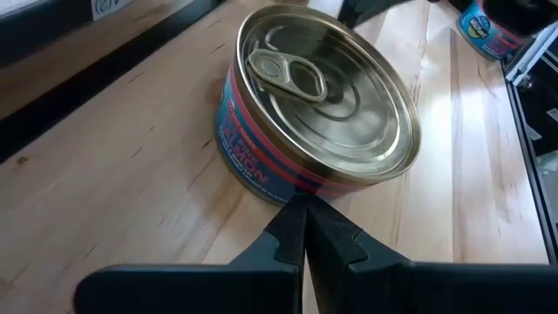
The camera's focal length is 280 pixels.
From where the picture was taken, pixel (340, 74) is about 0.13 metres away.
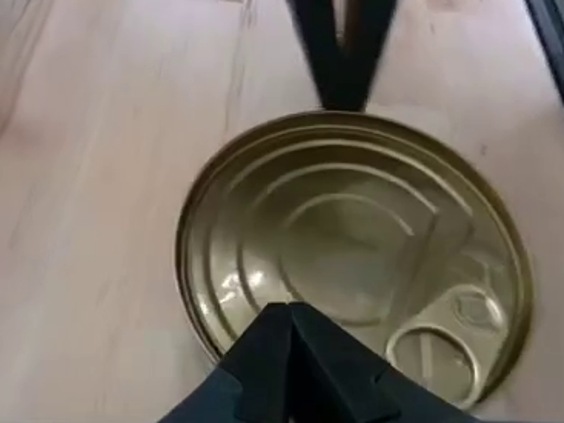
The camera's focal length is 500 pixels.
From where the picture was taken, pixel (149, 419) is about 0.12 metres away.
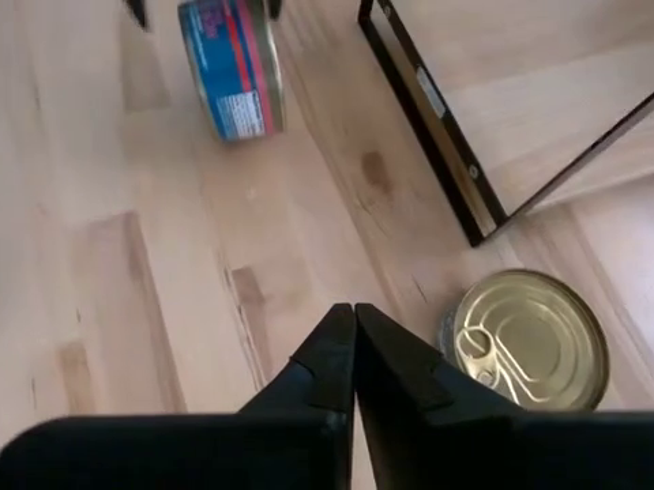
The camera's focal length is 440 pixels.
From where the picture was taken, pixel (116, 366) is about 0.24 metres away.
